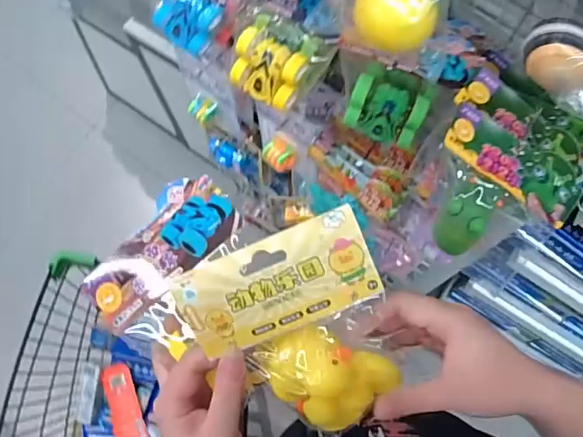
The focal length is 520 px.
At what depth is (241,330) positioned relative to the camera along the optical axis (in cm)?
33.8

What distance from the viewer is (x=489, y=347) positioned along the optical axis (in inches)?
13.02

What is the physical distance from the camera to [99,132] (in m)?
1.72

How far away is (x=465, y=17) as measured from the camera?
413 millimetres

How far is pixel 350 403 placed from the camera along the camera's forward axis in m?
0.35
